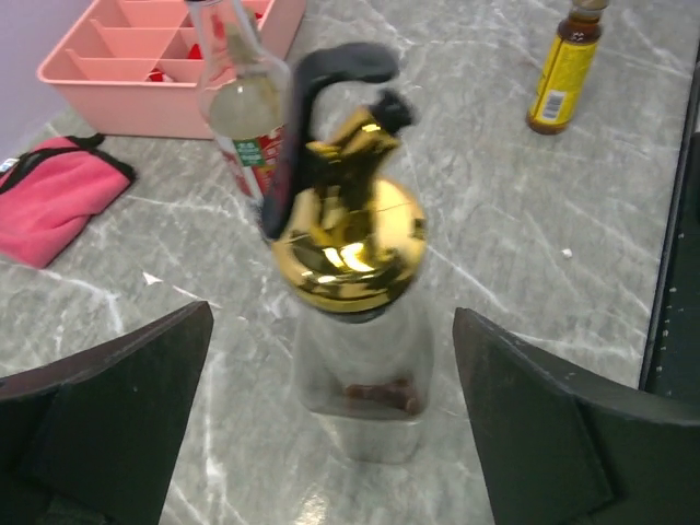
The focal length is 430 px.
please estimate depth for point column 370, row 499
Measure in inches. About 12 inches.
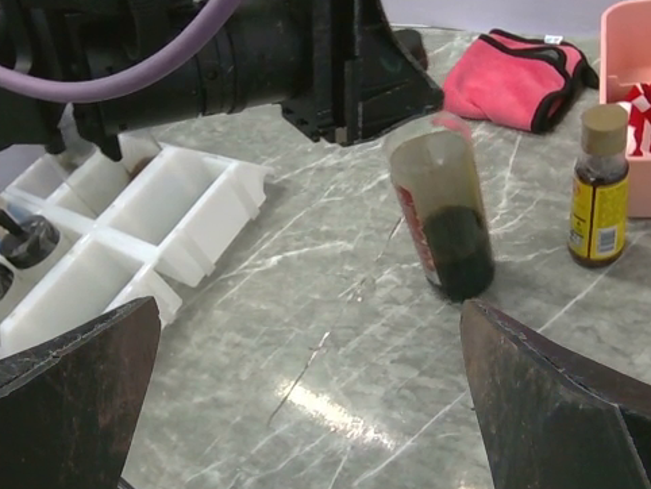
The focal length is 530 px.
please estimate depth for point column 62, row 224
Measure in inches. About 25 inches.
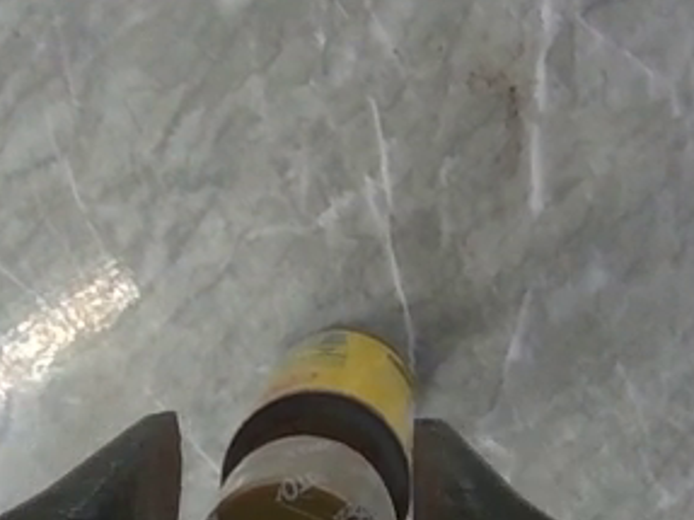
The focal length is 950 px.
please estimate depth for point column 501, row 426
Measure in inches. About 11 inches.
